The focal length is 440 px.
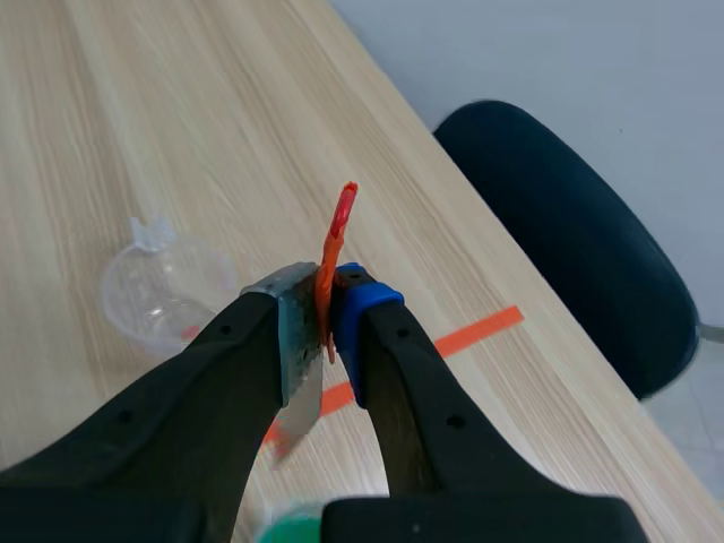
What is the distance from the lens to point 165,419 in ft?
0.21

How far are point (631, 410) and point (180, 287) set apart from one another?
1.572 ft

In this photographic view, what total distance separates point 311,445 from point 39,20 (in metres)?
0.62

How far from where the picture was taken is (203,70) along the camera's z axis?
0.58 meters

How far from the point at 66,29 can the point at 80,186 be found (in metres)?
0.27

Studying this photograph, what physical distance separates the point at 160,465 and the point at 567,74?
38.12 inches

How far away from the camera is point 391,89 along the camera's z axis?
666 mm

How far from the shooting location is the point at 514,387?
448 millimetres

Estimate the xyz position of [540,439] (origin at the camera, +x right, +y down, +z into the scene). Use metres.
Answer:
(0.166, 0.164, 0.424)

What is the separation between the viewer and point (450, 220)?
55.0cm

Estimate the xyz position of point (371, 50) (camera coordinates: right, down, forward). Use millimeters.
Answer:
(6, -411, 825)

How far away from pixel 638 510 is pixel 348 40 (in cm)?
72.6

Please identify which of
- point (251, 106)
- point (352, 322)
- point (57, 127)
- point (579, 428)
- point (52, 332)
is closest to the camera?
point (352, 322)

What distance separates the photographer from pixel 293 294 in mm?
110

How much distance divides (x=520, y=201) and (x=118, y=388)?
1.640 feet

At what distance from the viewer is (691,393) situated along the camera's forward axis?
4.887ft

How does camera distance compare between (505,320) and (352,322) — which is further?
(505,320)

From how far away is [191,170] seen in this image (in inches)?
19.37

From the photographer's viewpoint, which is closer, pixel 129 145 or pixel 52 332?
pixel 52 332

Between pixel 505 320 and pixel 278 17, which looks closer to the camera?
pixel 505 320

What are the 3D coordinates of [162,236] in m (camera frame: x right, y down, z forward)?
(-0.162, -0.026, 0.346)

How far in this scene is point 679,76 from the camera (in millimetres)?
826

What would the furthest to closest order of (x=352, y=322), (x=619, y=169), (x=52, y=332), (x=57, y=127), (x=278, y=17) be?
(x=619, y=169), (x=278, y=17), (x=57, y=127), (x=52, y=332), (x=352, y=322)
